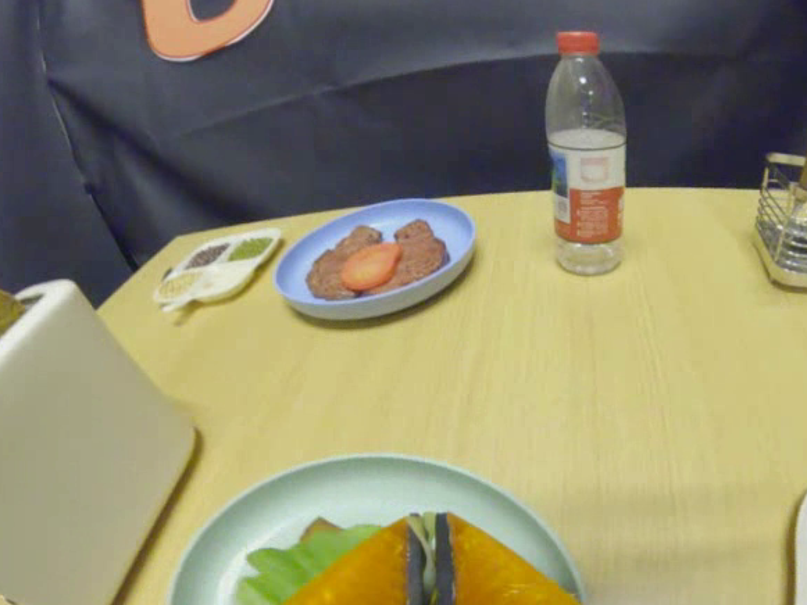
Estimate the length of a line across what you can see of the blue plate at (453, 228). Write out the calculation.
True size ≈ 21.3 cm
Opposite edges: (281, 292), (474, 228)
Size in the image = √((474 - 281)² + (292 - 228)²) = 203 px
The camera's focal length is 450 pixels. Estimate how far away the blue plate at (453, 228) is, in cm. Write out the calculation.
Depth = focal length × true size / size in the image = 450 × 21.3 / 203 = 47.2 cm
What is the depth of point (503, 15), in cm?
48.3
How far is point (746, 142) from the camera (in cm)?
51.5
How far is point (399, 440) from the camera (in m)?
0.272
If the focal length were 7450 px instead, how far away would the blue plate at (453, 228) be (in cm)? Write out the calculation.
Depth = focal length × true size / size in the image = 7450 × 21.3 / 203 = 781.7 cm
